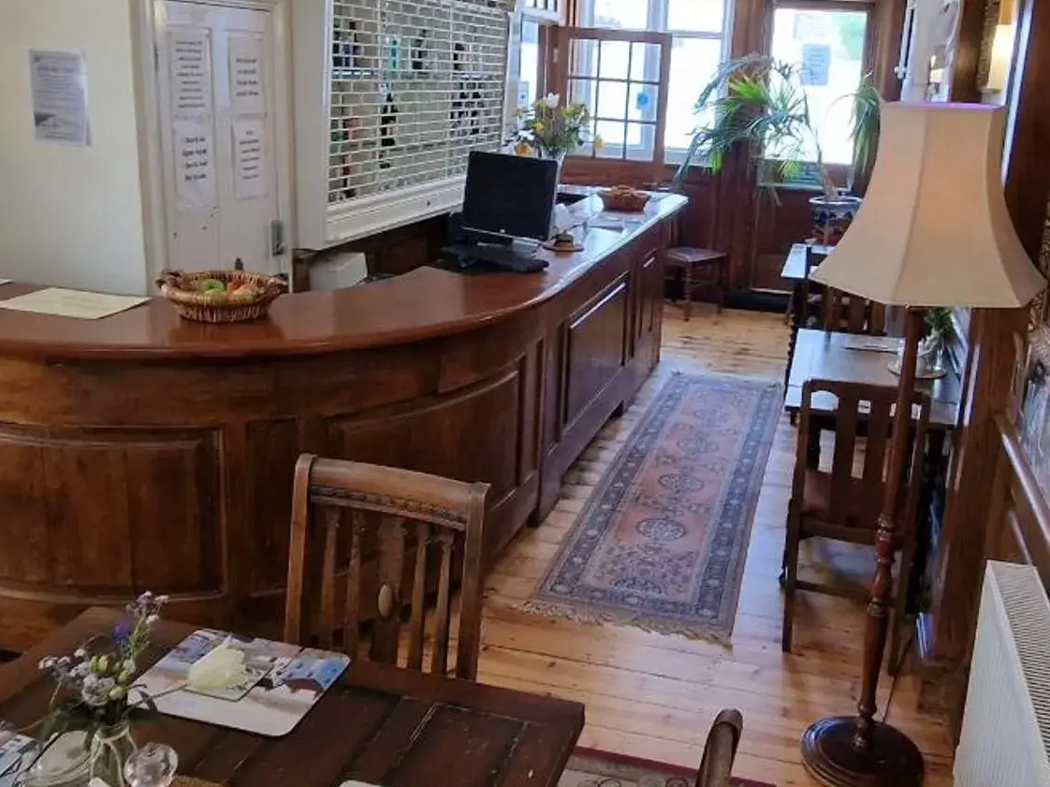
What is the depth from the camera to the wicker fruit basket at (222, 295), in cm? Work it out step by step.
Edges: (158, 293), (287, 288)
Real span across the line of sight ≈ 35.2 cm
Apparent span = √((287 − 158)² + (293 − 288)²) = 129 px
Focal length ≈ 990 px
Distance from the camera = focal length × real span / apparent span = 990 × 35.2 / 129 = 270.1 cm
